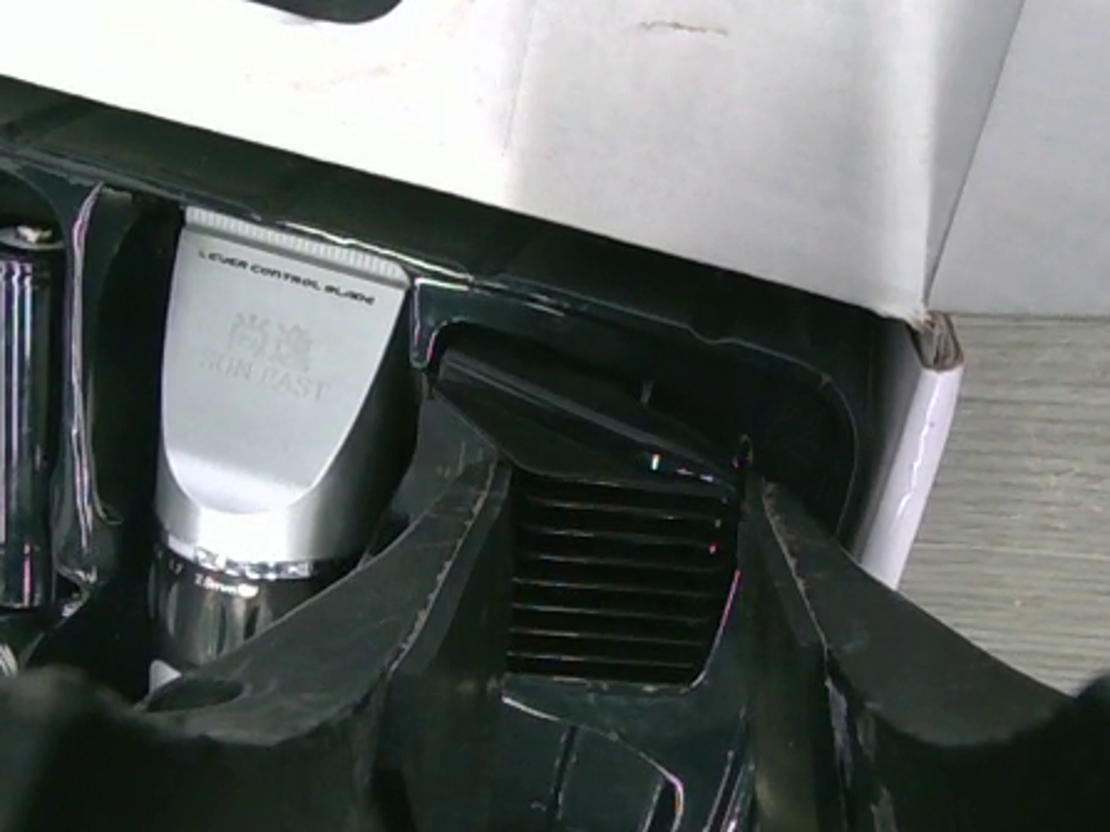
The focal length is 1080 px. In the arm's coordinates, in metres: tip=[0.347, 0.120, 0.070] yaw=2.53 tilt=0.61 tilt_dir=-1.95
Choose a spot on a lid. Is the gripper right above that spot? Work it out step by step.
Lid: at (840, 33)
Going straight down, the gripper lands at: (637, 500)
Gap right in the picture ≈ 0.025 m
Gap up in the picture ≈ 0.062 m
Picture right, in the arm's axes = (cos(yaw), sin(yaw)) = (cos(2.53), sin(2.53)) = (-0.819, 0.574)
Picture up, in the arm's axes = (-sin(yaw), cos(yaw)) = (-0.574, -0.819)
Move = gap right * picture right + gap up * picture up = 0.025 * (-0.819, 0.574) + 0.062 * (-0.574, -0.819) = (-0.056, -0.036) m
New position = tip + move = (0.347, 0.120) + (-0.056, -0.036) = (0.291, 0.084) m
Distance to move = sqrt((-0.056)^2 + (-0.036)^2) = 0.067 m
Lined up (within 0.02 m)? 0.067 >= 0.02, so no
